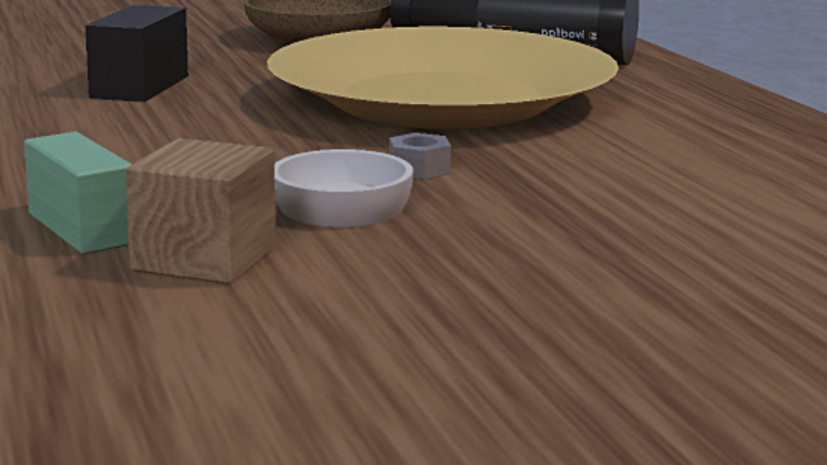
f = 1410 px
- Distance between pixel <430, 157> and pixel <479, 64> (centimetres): 19.8 centimetres
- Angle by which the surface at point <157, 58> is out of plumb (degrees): 0 deg
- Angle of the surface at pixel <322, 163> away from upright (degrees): 7 deg
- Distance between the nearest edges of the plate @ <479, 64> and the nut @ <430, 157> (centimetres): 2.1 centimetres
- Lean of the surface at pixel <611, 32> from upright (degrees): 3 deg
